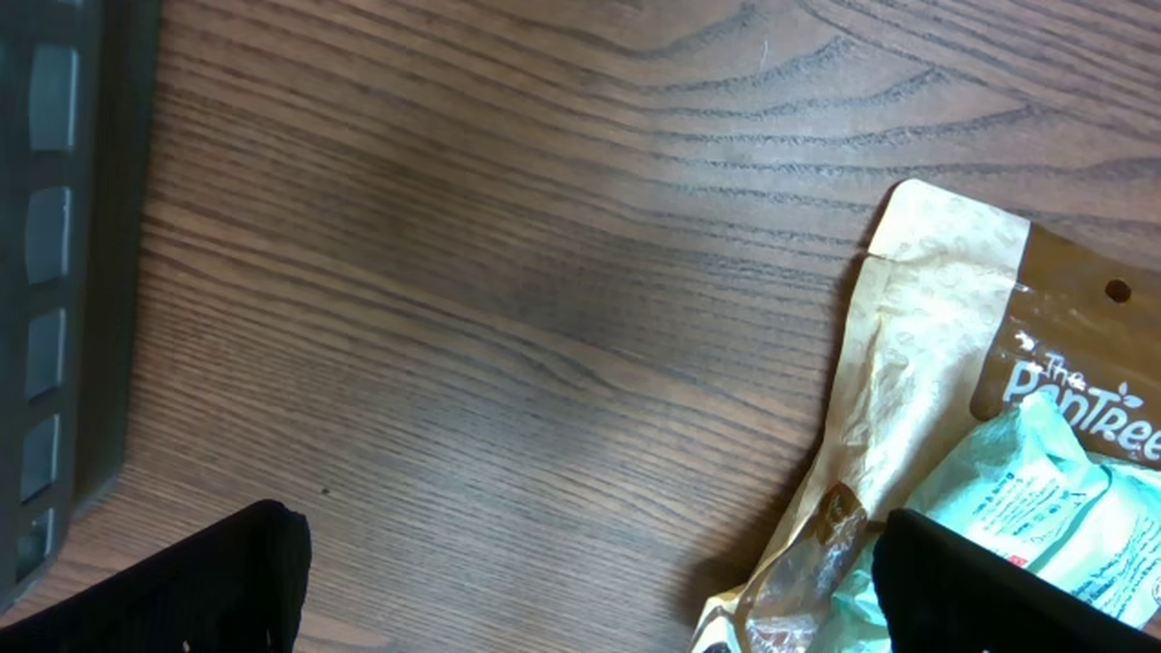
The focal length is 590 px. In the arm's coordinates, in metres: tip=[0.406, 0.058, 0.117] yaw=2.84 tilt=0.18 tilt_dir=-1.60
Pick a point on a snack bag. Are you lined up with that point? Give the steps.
Snack bag: pixel (998, 316)
Spot straight below the gripper: (597, 327)
Error right in the image ~ 0.129 m
Error up in the image ~ 0.012 m
Image right, in the arm's axes = (cos(yaw), sin(yaw)) = (cos(2.84), sin(2.84)) = (-0.955, 0.297)
Image up, in the arm's axes = (-sin(yaw), cos(yaw)) = (-0.297, -0.955)
Move = error right * image right + error up * image up = 0.129 * (-0.955, 0.297) + 0.012 * (-0.297, -0.955) = (-0.127, 0.027) m
New position = tip + move = (0.406, 0.058) + (-0.127, 0.027) = (0.279, 0.085) m
Distance to move = sqrt((-0.127)**2 + 0.027**2) = 0.130 m
Lined up (within 0.02 m)? 0.130 >= 0.02, so no
